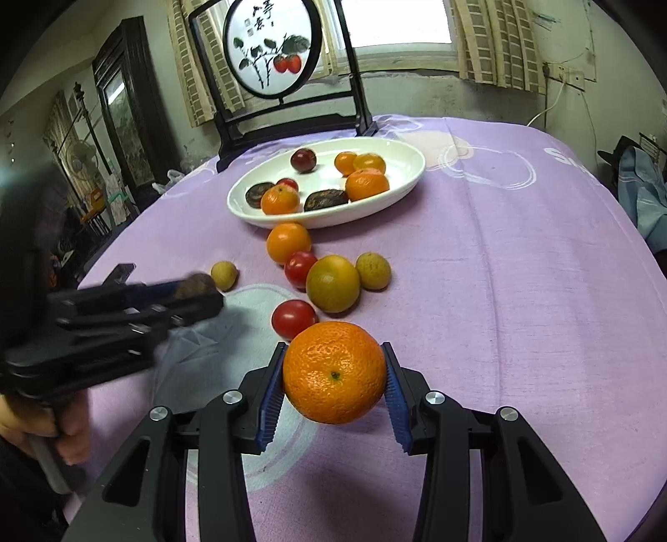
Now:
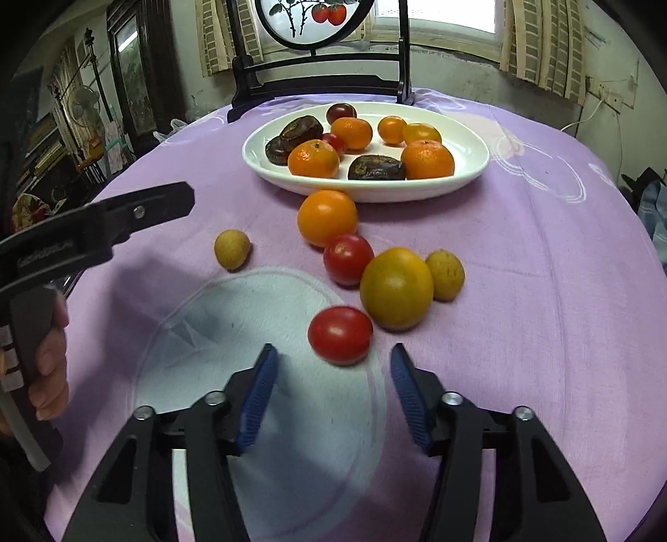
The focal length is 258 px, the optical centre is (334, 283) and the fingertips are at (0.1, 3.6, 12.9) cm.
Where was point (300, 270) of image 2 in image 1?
[272, 284]
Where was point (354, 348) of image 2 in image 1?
[302, 327]
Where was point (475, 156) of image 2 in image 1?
[412, 171]
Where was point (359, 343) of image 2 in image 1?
[307, 324]
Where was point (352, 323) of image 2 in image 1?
[300, 311]
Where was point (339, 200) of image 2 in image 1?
[294, 229]
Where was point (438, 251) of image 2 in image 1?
[365, 253]
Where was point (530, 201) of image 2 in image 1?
[468, 199]
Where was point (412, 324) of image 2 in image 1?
[345, 308]
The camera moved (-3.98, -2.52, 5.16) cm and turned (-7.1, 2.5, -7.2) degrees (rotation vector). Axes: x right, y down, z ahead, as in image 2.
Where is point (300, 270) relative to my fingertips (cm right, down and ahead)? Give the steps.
Match in image 1: (272, 284)
Lens distortion: small
With the camera's turn undone = (272, 284) rotated by (7.1, -2.5, 7.2) degrees = (262, 243)
Parallax in x = 262 - 300 = -38 px
Pixels from centre = 262 - 334 = -72 px
Depth = (focal length * move right - pixels from centre * move ahead) / parallax = (258 * (-3.98) - (-72) * 5.16) / (-38) = (-1026.84 - (-371.52)) / (-38) = -655.32 / (-38) = 17.2 cm
Right of the camera = (x - centre x) * depth / focal length = (300 - 334) * 17.2 / 258 = -2.3 cm
Down from the camera = (y - centre y) * depth / focal length = (270 - 283) * 17.2 / 258 = -0.9 cm
Offset = (right, down, depth) - fingertips = (-2.3, -0.9, 17.2) - (0.1, 3.6, 12.9) = (-2.4, -4.5, 4.3) cm
Between the fingers? no
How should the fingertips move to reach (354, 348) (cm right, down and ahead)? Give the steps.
Match in image 1: (302, 327)
Lens distortion: small
With the camera's turn undone = (302, 327) rotated by (7.1, -2.5, 7.2) degrees = (288, 290)
Parallax in x = 288 - 354 = -66 px
Pixels from centre = 288 - 334 = -46 px
Depth = (focal length * move right - pixels from centre * move ahead) / parallax = (258 * (-3.98) - (-46) * 5.16) / (-66) = (-1026.84 - (-237.36)) / (-66) = -789.48 / (-66) = 12.0 cm
Right of the camera = (x - centre x) * depth / focal length = (354 - 334) * 12.0 / 258 = 0.9 cm
Down from the camera = (y - centre y) * depth / focal length = (348 - 283) * 12.0 / 258 = 3.0 cm
Offset = (right, down, depth) - fingertips = (0.9, 3.0, 12.0) - (0.1, 3.6, 12.9) = (0.8, -0.6, -0.9) cm
Between the fingers? yes
